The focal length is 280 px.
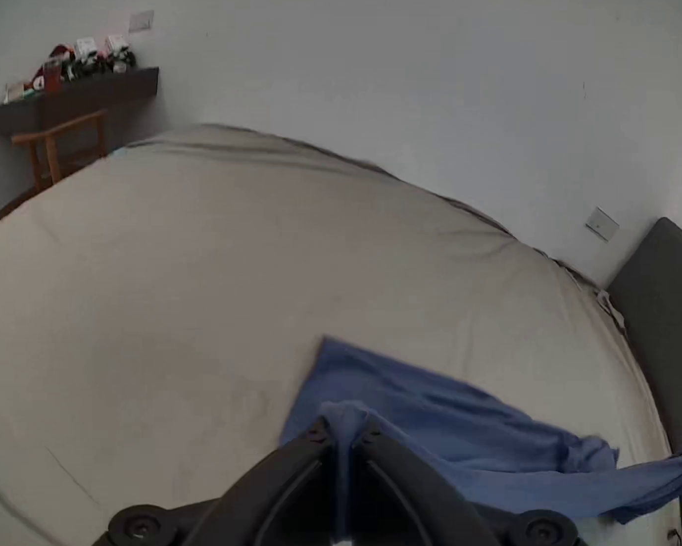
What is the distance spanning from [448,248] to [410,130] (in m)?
0.491

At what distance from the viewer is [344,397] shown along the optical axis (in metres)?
0.312

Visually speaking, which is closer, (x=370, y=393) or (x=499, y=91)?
(x=370, y=393)

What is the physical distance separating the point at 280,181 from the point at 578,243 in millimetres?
1195

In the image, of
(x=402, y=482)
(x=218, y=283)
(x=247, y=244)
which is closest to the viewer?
(x=402, y=482)

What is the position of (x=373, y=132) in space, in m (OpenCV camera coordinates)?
(0.115, -0.511, 0.947)

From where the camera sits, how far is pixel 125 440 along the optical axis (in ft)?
0.634

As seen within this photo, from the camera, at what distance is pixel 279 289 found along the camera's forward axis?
42.4 cm

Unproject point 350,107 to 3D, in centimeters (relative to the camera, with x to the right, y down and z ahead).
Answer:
(3.0, -59.6, 91.0)

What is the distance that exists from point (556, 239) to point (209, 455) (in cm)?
130.8

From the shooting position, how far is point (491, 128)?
820 mm

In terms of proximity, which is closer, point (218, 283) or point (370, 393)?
point (370, 393)

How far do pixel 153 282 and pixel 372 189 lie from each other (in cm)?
68.4

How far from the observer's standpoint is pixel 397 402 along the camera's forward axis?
322mm

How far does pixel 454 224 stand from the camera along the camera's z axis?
848 millimetres

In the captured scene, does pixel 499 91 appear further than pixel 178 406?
Yes

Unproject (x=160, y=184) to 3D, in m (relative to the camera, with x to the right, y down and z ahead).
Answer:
(-0.434, -0.222, 0.574)

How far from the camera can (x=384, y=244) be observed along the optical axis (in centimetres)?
61.7

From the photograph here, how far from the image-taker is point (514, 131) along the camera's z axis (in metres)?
0.796

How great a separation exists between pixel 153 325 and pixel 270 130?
95.9 cm

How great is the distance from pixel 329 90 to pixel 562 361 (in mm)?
1086

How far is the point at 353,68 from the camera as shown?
32.37 inches

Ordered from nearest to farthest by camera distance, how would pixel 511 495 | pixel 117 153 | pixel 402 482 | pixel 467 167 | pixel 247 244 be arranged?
pixel 402 482, pixel 511 495, pixel 247 244, pixel 117 153, pixel 467 167
